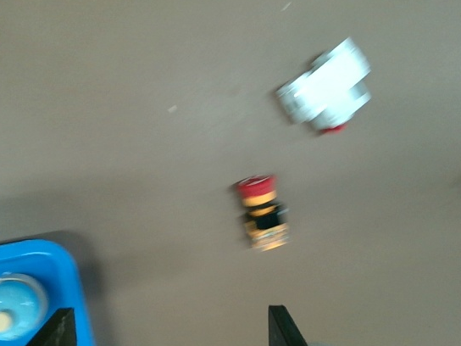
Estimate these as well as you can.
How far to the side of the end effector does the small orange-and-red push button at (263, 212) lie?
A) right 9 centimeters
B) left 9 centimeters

A

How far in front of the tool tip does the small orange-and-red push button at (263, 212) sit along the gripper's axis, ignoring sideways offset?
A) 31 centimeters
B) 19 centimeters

B

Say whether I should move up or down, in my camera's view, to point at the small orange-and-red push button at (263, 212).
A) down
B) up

B

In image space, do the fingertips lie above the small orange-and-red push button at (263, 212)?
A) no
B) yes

A

